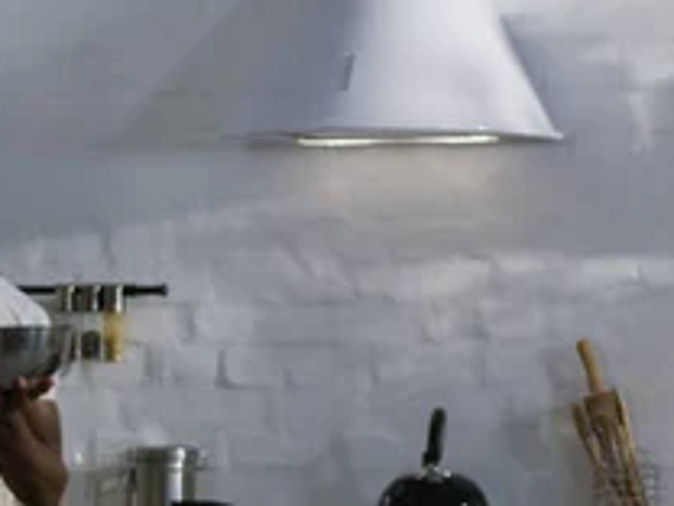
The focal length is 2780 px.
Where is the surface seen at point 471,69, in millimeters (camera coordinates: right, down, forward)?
(250, -341, 5178)

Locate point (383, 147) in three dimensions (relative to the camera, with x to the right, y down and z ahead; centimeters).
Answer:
(9, -21, 554)

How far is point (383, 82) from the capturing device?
16.8 ft

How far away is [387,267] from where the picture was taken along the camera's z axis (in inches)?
217

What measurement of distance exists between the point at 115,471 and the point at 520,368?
0.85m

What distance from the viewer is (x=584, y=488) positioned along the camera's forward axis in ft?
17.6

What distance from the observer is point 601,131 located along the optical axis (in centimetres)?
539

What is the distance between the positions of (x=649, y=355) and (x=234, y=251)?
2.87ft

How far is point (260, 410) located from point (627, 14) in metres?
1.07

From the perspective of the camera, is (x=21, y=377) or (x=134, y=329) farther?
(x=134, y=329)

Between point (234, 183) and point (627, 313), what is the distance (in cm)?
85

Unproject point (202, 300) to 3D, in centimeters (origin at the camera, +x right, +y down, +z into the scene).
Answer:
(-27, 9, 562)

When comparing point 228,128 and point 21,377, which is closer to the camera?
point 21,377

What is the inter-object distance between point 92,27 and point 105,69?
92mm

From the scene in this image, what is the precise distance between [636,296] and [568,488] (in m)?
0.40

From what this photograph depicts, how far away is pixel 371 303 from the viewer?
5.52 meters

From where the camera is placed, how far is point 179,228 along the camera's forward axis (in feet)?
18.5

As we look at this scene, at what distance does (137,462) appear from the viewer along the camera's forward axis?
215 inches

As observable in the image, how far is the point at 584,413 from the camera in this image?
5301mm

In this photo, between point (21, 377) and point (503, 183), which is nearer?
point (21, 377)

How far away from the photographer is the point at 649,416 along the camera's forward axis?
5.33 metres
